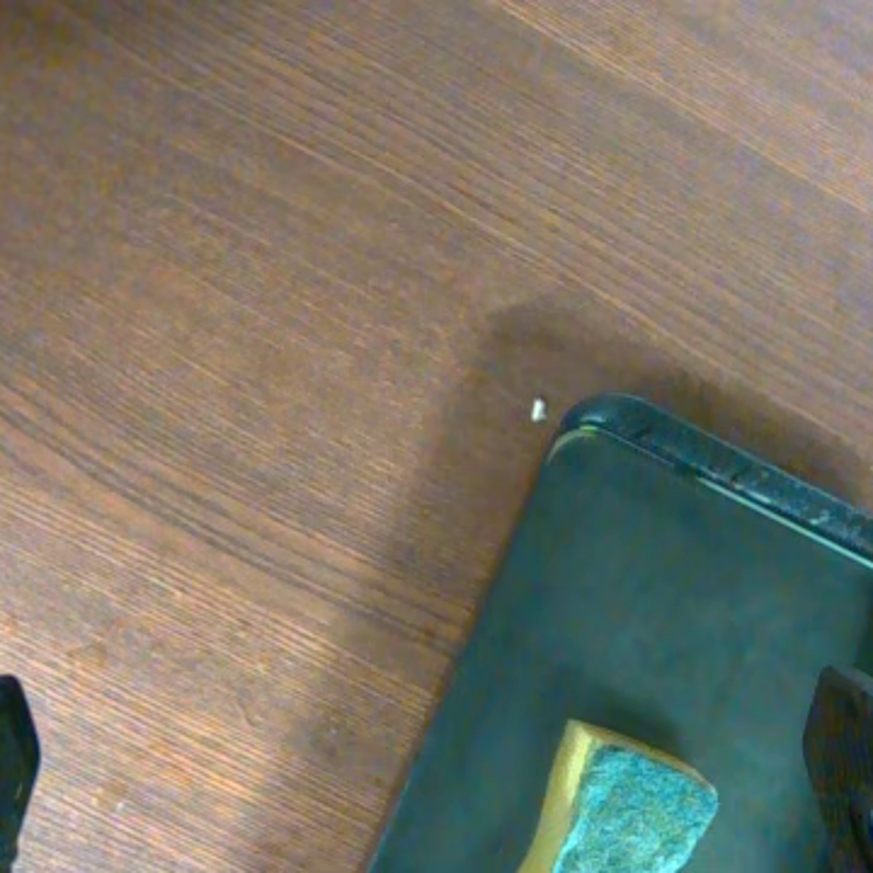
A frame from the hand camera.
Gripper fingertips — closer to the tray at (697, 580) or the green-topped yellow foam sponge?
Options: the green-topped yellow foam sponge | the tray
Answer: the green-topped yellow foam sponge
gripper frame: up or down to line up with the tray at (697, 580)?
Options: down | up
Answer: down
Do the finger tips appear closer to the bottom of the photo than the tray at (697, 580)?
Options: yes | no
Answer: yes
